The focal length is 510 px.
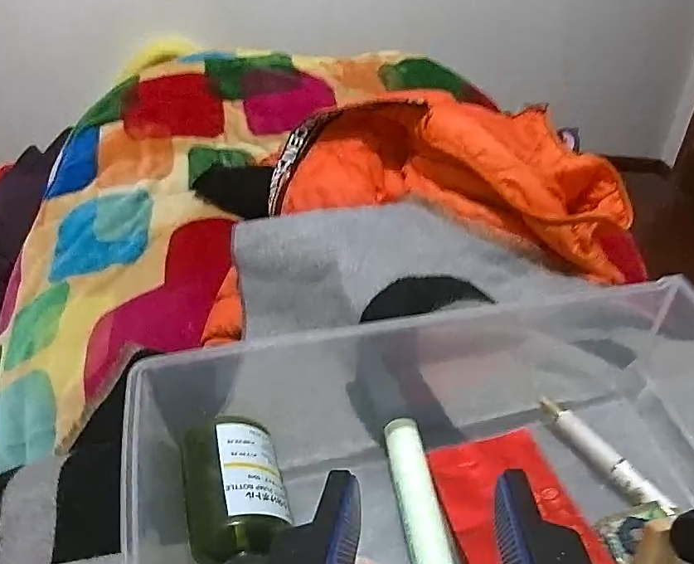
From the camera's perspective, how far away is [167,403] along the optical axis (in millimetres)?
187

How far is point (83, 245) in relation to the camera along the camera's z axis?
1.766 feet

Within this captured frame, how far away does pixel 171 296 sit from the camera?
1.467 feet

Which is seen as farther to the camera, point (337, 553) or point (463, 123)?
point (463, 123)

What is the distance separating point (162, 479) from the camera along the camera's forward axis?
165mm

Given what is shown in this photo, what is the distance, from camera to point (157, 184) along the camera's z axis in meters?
0.614

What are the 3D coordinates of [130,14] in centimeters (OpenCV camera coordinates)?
(-68.7, -83.1, 131.2)

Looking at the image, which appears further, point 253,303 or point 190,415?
point 253,303

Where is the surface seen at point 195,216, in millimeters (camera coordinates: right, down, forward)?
(-178, -80, 576)

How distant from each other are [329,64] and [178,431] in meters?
0.810

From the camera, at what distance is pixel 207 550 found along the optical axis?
16.0cm

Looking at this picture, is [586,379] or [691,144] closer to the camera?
[586,379]

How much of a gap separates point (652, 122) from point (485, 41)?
1.010 m

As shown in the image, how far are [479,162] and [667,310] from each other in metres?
0.257

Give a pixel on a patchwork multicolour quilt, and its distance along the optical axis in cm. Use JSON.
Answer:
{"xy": [142, 185], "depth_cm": 61.0}

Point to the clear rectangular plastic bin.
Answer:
[604,320]

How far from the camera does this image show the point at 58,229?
562 millimetres

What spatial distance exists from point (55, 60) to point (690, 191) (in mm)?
2620

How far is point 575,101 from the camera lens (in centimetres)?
188.9
